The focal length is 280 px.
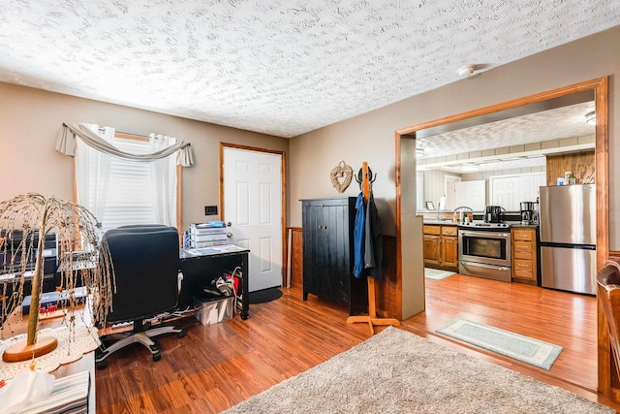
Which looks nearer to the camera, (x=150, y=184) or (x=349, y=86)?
(x=349, y=86)

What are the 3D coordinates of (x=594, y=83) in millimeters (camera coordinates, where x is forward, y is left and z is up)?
(1931, -1937, 838)

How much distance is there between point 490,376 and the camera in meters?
2.09

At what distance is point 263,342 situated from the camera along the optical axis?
8.84ft

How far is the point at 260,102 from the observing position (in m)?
3.10

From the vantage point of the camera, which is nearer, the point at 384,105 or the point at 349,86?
the point at 349,86

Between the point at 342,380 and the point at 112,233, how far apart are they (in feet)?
6.65

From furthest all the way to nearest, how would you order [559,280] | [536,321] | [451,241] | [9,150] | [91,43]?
[451,241], [559,280], [536,321], [9,150], [91,43]

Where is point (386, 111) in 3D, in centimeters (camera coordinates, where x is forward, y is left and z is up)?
(327, -88, 111)

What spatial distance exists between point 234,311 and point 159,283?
1.29 metres

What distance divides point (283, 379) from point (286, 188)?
2.99m

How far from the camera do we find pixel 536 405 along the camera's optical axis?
1781mm

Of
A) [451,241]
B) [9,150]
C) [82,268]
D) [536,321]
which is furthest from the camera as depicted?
[451,241]

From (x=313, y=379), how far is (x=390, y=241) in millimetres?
1692

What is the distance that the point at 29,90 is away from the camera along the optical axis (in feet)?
8.70

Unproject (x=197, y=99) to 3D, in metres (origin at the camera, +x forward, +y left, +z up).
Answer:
(3.00, 1.19, 1.14)

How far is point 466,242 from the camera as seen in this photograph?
529 centimetres

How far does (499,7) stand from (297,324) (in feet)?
10.2

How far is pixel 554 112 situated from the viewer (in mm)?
3467

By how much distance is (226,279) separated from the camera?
3.47 meters

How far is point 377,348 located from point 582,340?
1.94m

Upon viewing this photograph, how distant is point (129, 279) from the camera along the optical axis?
2.17m
